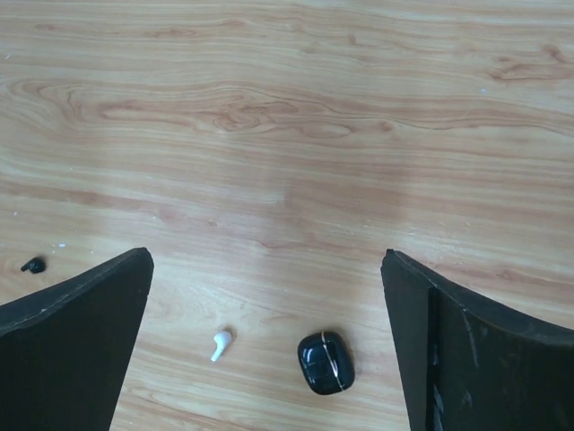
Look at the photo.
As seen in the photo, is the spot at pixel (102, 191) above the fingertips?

yes

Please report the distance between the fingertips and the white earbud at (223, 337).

24.5 cm

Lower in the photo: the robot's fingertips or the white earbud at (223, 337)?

the white earbud at (223, 337)

